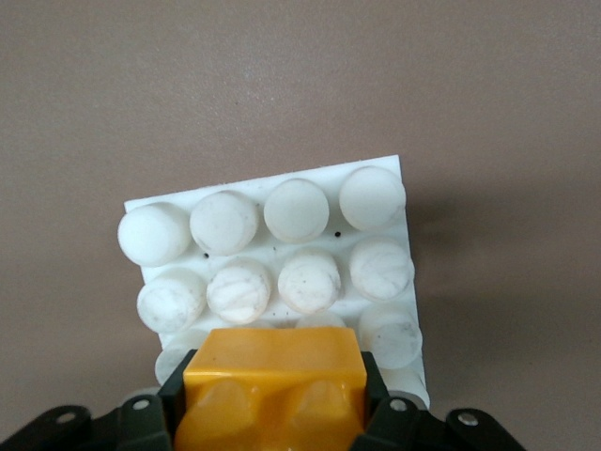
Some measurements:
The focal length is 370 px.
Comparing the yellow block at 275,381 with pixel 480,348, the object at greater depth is pixel 480,348.
